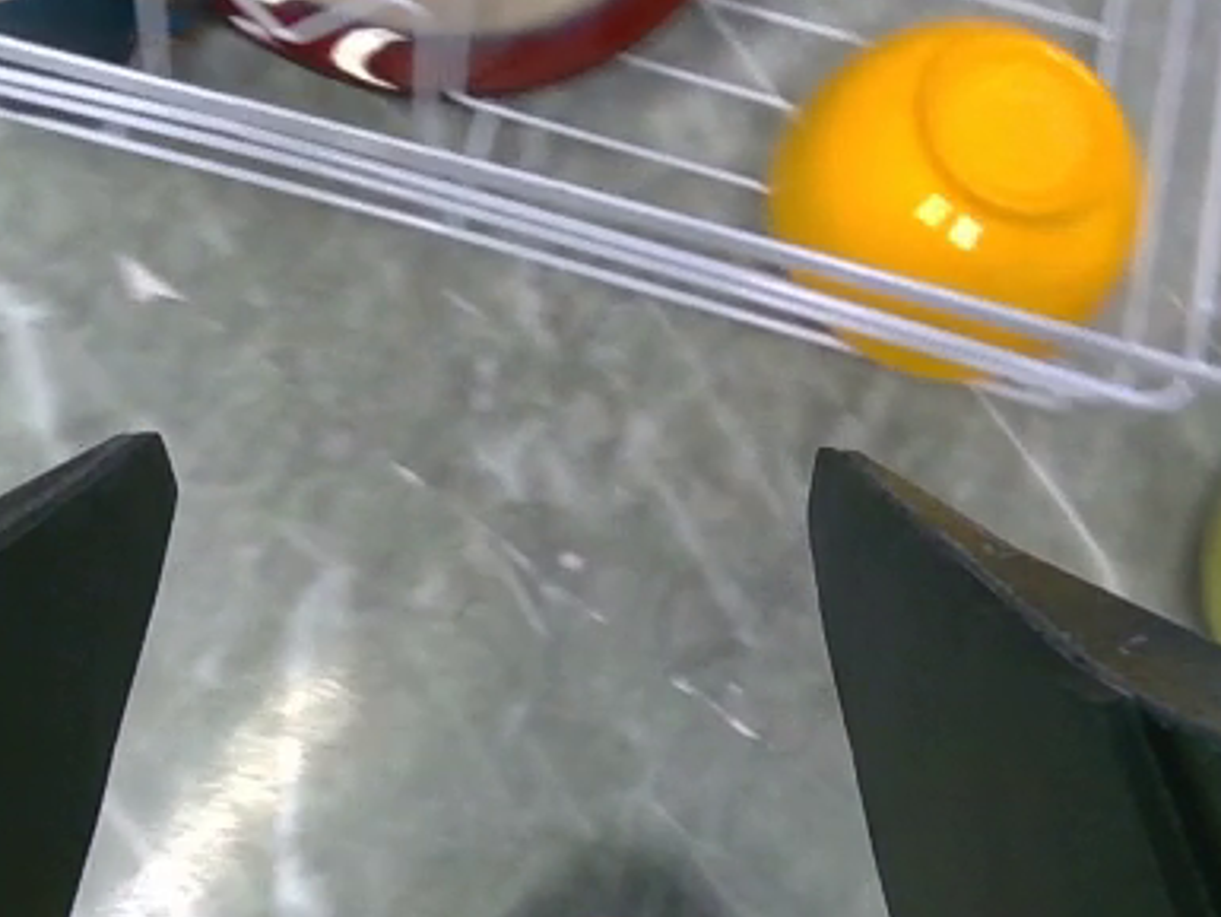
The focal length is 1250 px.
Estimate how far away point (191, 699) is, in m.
0.362
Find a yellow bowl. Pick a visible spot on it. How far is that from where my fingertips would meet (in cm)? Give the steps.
Where the fingertips would meet: at (484, 476), depth ≈ 14.9 cm
Yellow bowl: at (965, 160), depth ≈ 32.9 cm
Ahead = object depth − fingertip depth = 32.9 − 14.9 = 18.0 cm
Right of the fingertips ≈ 12.0 cm
Down from the fingertips ≈ -6.2 cm
Straight-line distance = √(ahead² + right² + down²) = √(18.0² + 12.0² + (-6.2)²) = 22.5 cm
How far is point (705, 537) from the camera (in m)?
0.381
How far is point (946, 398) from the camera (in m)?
0.395
